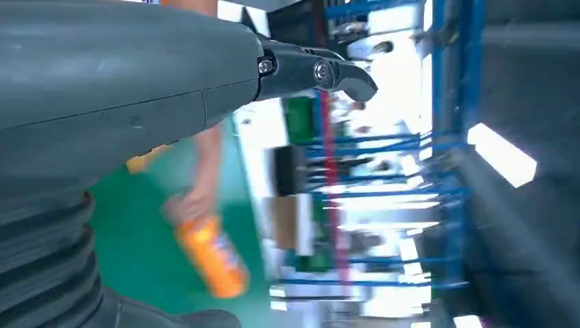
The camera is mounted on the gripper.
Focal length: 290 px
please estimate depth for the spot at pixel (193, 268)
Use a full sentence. Seen from the camera, the spot at pixel (193, 268) lies at a depth of 65 cm.
